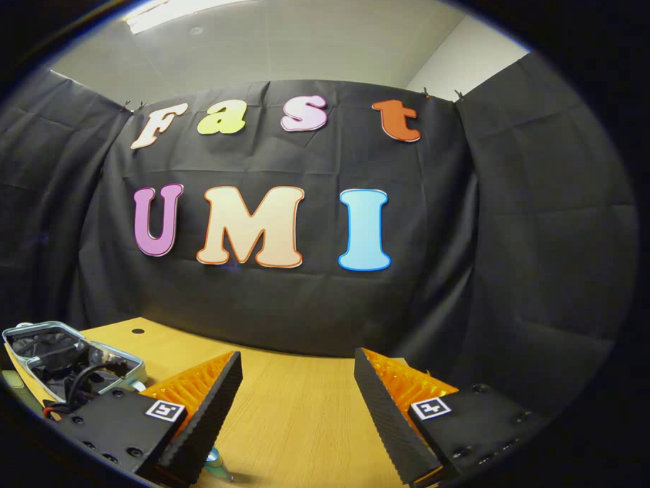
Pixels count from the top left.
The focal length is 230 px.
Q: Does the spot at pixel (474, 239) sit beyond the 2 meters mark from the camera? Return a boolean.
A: False
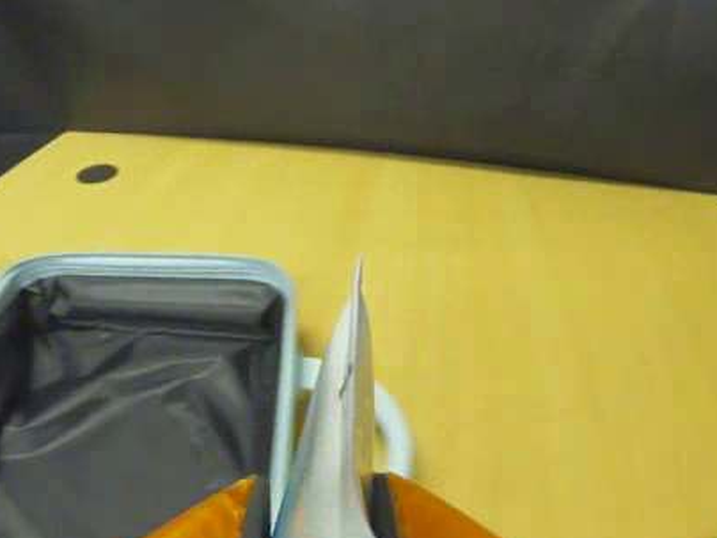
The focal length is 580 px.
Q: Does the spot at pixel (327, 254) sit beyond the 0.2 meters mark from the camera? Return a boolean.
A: True
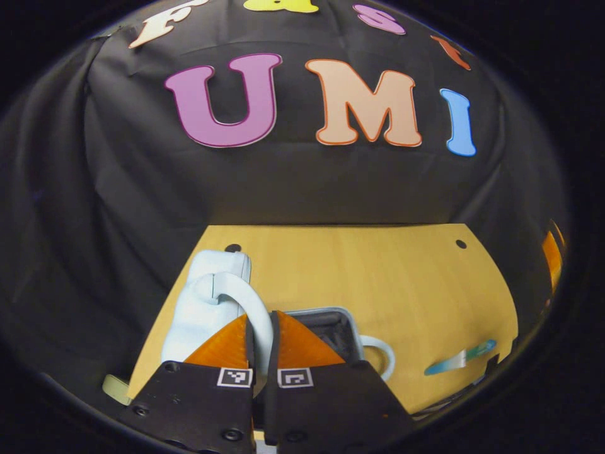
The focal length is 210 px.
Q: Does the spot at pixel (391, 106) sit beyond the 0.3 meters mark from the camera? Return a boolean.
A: True
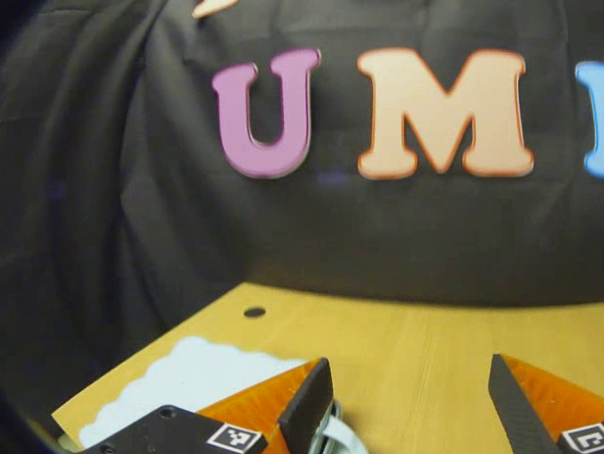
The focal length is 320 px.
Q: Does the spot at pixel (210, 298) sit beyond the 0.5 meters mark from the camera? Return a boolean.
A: True
